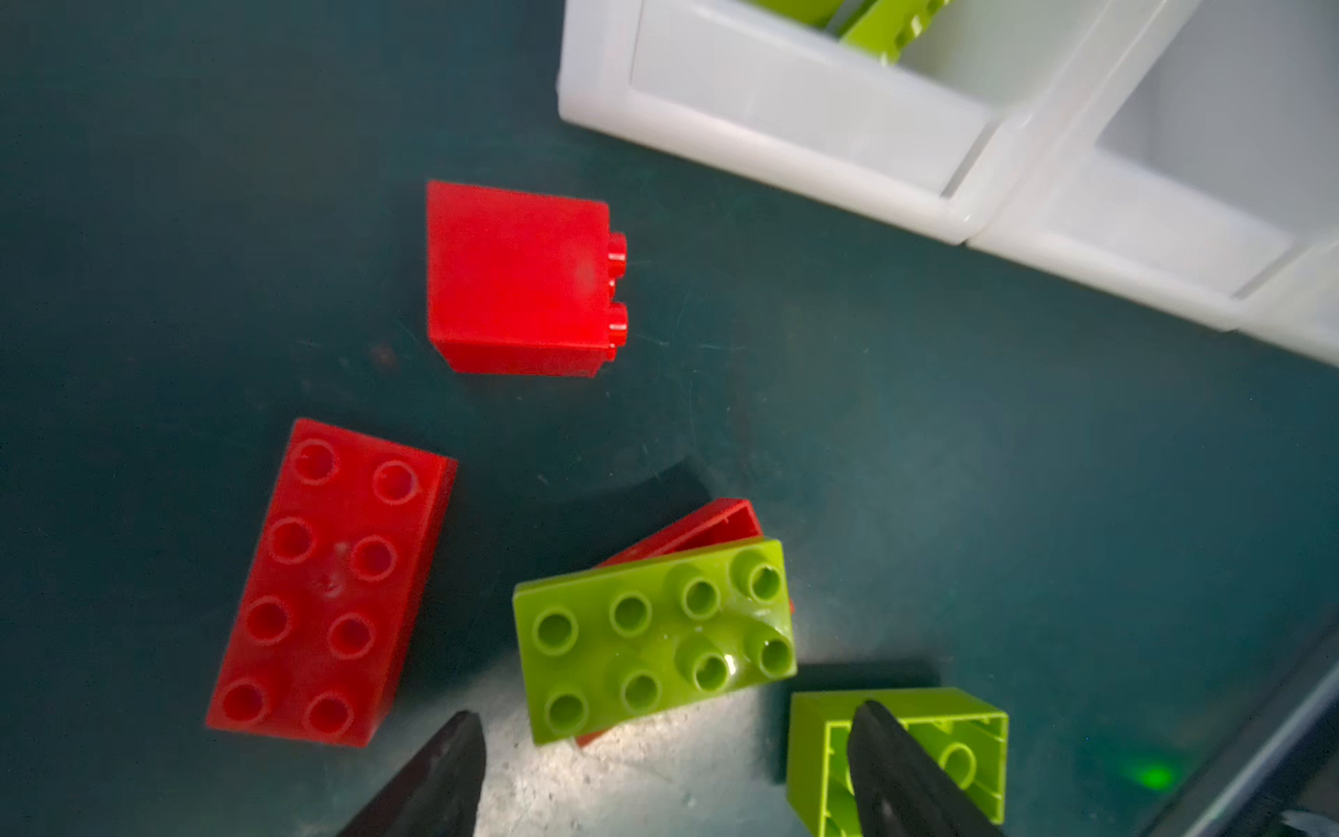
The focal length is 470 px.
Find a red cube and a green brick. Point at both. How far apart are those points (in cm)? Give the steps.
Red cube: pixel (314, 660), depth ≈ 10.2 cm
Green brick: pixel (639, 637), depth ≈ 10.5 cm
Difference across the image ≈ 7.1 cm
Depth difference = 10.5 − 10.2 = 0.3 cm
Total distance = √(difference across the image² + depth difference²) = √(7.1² + 0.3²) = 7.1 cm
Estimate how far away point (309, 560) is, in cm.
10.2
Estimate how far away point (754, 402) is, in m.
0.149
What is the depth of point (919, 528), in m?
0.163
